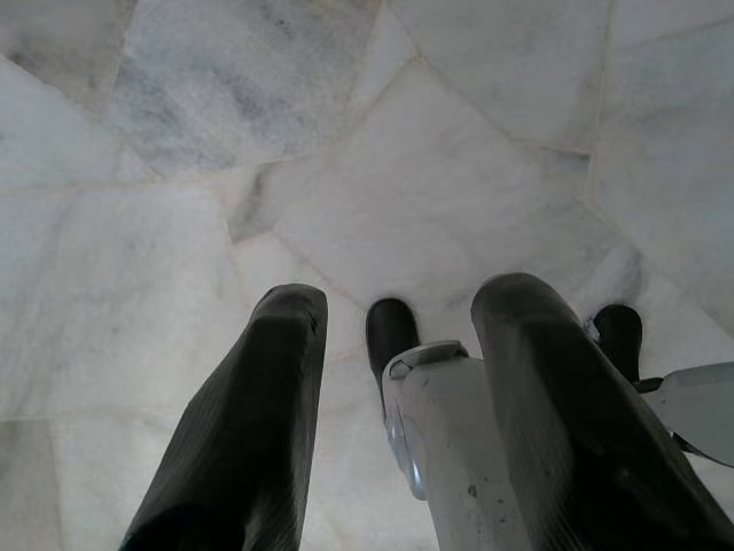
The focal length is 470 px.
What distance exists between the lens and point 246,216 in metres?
0.633

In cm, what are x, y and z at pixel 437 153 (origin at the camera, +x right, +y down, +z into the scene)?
(9.1, -16.9, 63.3)

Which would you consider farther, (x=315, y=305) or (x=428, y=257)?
(x=428, y=257)

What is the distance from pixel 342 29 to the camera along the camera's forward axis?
62.2cm

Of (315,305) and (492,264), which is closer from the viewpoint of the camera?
(315,305)

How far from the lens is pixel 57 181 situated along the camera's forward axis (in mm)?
630

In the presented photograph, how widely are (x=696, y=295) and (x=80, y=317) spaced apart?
33.98 inches

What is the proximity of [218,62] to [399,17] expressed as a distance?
252 millimetres

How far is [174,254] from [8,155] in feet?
0.860

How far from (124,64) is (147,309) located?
333mm

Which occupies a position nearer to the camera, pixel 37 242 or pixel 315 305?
pixel 315 305

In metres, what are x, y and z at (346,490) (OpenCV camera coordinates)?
(-0.033, 0.299, 0.647)

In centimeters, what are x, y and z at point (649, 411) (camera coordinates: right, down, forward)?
(4.1, 2.0, 6.7)

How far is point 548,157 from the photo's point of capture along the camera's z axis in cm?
63.8

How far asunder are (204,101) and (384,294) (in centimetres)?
35.8

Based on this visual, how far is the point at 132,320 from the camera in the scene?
0.639 m

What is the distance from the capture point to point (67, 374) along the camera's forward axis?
640mm

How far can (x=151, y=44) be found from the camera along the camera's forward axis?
24.43 inches

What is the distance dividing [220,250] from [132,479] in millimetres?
344

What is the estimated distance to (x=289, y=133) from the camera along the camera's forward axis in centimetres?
62.8

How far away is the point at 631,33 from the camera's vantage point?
634mm
